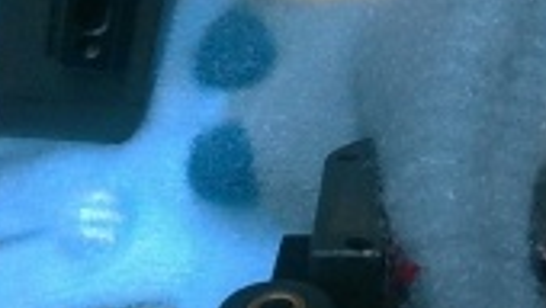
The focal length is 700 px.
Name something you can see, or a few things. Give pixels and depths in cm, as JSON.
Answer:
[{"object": "blue glove", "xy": [178, 162], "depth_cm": 10.5}]

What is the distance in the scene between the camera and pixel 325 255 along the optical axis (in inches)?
2.86

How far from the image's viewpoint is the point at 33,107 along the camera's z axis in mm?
118

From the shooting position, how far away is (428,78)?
0.088m

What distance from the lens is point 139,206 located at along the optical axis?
0.106m

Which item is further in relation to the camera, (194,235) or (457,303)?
(194,235)

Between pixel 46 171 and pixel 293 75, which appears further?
pixel 46 171

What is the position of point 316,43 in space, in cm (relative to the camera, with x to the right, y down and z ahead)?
(0.7, -1.6, 10.5)

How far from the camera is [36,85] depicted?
0.113 metres

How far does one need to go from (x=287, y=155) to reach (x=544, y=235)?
3.8 cm

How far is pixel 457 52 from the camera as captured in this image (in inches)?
3.44

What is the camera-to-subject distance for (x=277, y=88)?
103mm

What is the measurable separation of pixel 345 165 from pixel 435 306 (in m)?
0.024

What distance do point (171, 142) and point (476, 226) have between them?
1.89 inches

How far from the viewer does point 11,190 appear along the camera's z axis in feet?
0.456

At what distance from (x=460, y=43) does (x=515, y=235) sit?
2.6 centimetres

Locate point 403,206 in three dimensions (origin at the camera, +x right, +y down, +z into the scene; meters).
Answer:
(0.016, 0.006, 0.084)

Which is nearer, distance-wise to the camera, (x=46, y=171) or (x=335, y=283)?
(x=335, y=283)
